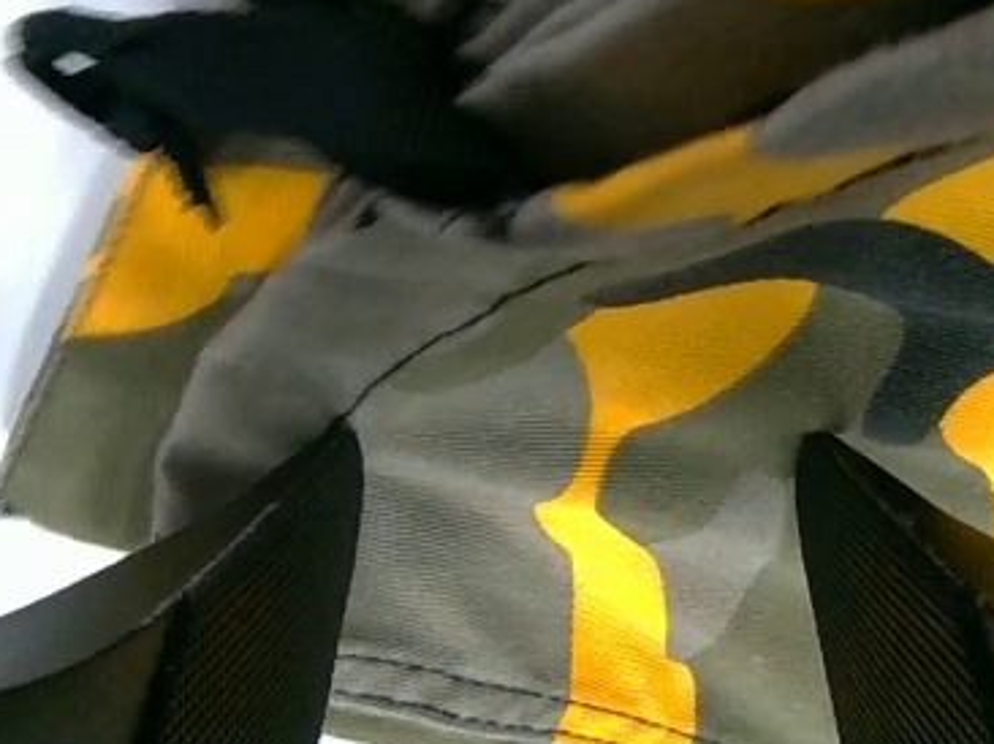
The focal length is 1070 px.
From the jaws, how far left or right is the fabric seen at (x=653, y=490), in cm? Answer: About 1.1 cm to the right, I think.
